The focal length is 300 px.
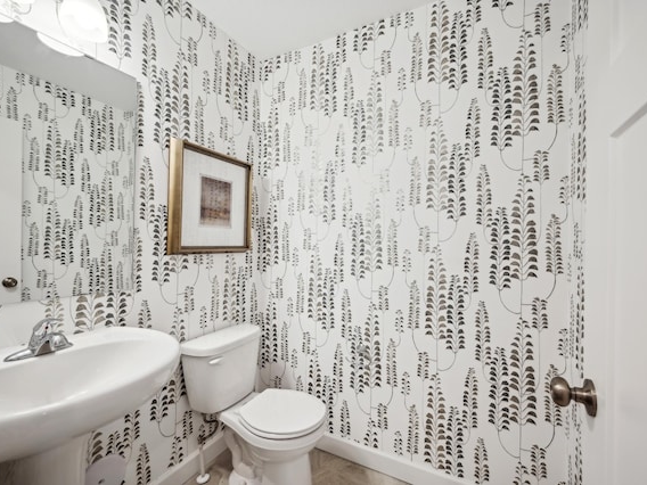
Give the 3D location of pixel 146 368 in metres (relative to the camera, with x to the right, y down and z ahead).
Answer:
(-0.51, 0.37, 0.89)

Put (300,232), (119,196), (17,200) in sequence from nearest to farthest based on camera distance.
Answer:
(17,200) → (119,196) → (300,232)

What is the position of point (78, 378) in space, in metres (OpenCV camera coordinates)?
(-0.81, 0.45, 1.02)

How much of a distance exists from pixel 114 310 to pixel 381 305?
1.24 meters

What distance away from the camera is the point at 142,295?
4.53ft

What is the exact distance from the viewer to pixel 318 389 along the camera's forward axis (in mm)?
1817

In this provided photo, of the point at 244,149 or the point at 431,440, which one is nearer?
the point at 431,440

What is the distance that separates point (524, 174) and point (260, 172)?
151cm

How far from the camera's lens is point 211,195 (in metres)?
1.66

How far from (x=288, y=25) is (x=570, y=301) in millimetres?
1960

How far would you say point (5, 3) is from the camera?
1.01 meters

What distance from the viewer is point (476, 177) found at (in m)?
1.40

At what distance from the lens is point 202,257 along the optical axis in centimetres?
165

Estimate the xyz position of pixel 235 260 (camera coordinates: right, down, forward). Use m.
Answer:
(-0.53, 0.11, 1.84)

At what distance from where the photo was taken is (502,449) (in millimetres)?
1343

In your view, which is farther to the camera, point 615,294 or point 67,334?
point 67,334

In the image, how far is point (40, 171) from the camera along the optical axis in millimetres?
1068

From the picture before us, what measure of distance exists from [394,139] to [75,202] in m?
1.44

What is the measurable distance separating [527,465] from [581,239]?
40.8 inches

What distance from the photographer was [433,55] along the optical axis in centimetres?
148

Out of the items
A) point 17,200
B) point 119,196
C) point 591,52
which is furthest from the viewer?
point 119,196

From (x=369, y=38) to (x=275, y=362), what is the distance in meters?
2.03
